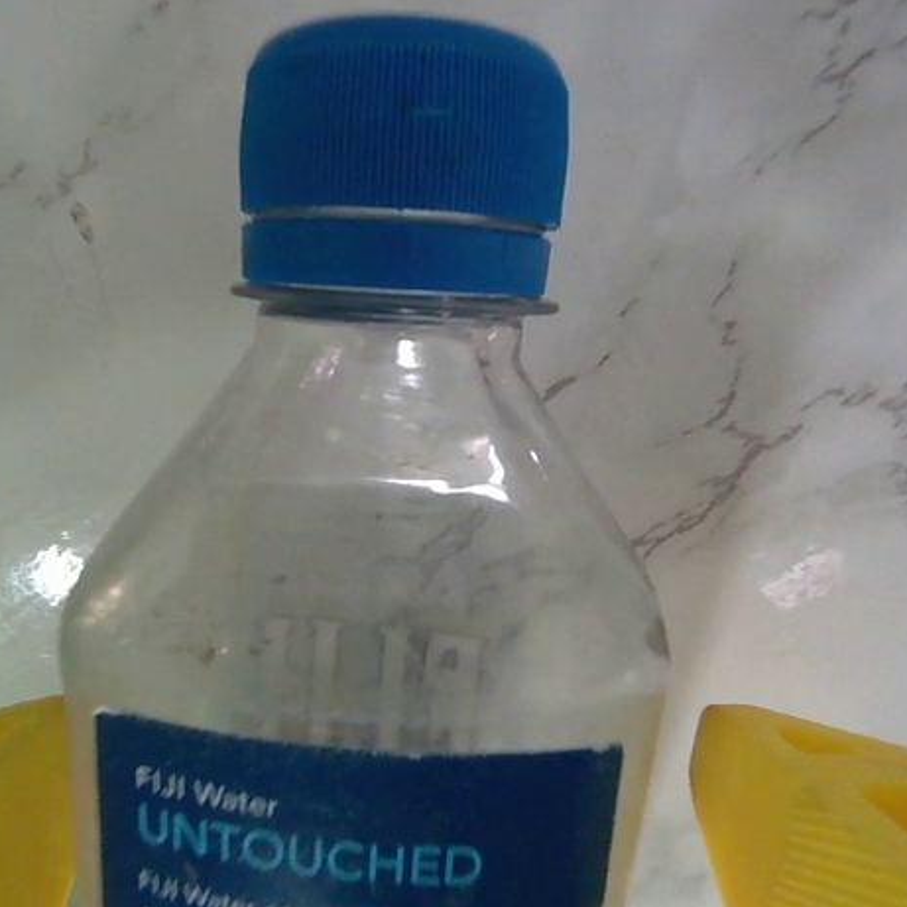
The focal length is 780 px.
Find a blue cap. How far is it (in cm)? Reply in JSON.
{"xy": [416, 120], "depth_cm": 6.6}
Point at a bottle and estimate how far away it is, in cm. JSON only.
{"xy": [362, 652], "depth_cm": 6.3}
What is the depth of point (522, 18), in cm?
9.6
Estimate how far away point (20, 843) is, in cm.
7.6
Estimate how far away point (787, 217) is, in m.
0.098
